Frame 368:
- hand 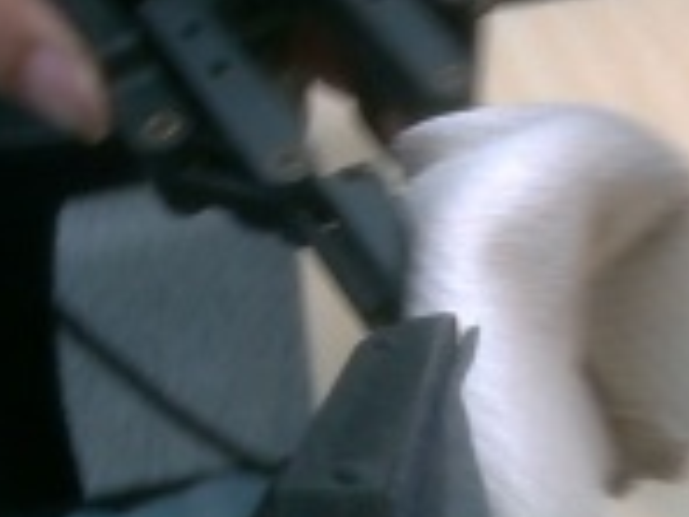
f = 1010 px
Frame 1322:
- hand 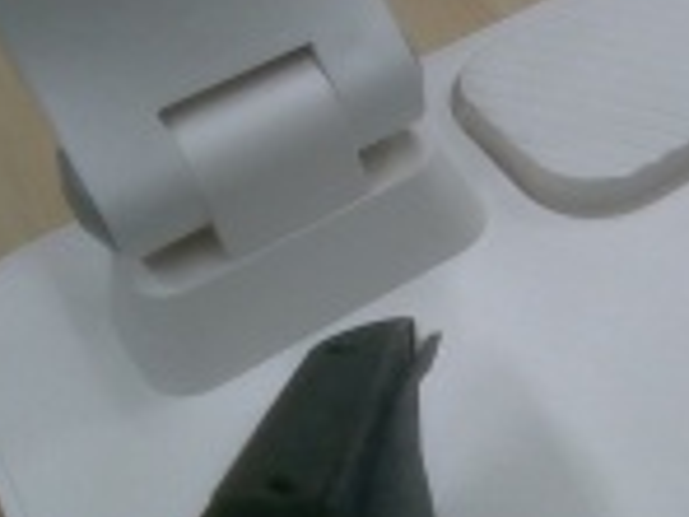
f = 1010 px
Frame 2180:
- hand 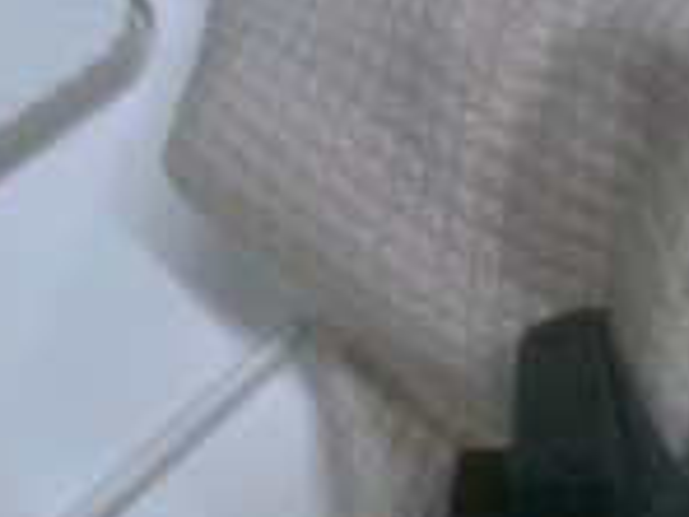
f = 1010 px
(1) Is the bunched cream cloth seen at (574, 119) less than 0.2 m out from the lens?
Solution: yes
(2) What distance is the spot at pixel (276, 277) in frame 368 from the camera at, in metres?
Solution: 1.4 m
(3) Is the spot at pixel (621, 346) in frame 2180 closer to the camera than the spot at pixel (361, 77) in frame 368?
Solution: yes
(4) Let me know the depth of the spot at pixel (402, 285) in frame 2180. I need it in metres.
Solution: 0.1 m
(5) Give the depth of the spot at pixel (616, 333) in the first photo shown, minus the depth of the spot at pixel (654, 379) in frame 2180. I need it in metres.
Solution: 0.1 m
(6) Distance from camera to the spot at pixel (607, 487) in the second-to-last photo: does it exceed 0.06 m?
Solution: yes
